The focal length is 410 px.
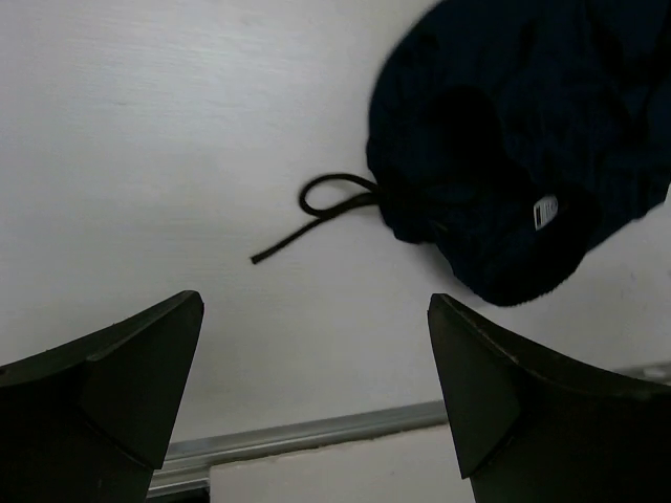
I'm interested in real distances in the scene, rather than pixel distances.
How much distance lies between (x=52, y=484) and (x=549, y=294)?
1.702ft

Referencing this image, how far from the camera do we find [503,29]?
0.404 metres

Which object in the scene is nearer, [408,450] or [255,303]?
[255,303]

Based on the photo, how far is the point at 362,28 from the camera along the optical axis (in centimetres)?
36.9

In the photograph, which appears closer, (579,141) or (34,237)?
(34,237)

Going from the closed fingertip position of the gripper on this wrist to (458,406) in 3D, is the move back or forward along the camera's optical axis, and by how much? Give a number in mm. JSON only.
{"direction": "back", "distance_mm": 34}

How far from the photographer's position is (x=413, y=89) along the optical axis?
38.5 cm

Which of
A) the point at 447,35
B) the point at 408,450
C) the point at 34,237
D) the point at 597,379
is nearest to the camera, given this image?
the point at 597,379

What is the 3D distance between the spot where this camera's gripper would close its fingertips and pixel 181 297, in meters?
0.045

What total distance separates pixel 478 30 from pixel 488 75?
4.3 centimetres

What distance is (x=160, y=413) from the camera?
117 mm

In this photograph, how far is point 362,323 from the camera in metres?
0.417

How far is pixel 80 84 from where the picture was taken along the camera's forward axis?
0.312m

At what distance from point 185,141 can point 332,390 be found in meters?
0.275

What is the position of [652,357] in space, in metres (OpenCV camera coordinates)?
(0.451, 0.142, 0.565)

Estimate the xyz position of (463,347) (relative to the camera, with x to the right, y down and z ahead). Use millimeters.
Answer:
(37, 25, 110)

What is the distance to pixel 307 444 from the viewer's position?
422 mm

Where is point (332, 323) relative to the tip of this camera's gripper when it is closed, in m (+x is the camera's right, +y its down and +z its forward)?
(0.011, 0.050, 0.258)

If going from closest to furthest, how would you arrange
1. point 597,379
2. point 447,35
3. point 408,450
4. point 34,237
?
point 597,379, point 34,237, point 447,35, point 408,450

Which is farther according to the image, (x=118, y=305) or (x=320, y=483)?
(x=320, y=483)

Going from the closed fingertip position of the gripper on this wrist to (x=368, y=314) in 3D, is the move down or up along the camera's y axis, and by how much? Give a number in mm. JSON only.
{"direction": "down", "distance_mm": 43}

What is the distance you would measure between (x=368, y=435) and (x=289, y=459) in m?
0.089

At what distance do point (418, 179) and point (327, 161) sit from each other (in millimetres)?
92

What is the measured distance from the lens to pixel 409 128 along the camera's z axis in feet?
1.282

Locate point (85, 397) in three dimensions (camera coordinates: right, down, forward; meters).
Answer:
(-0.048, 0.028, 0.082)

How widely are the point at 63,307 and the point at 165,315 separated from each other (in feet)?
0.891

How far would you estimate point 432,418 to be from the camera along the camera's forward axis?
0.466 metres
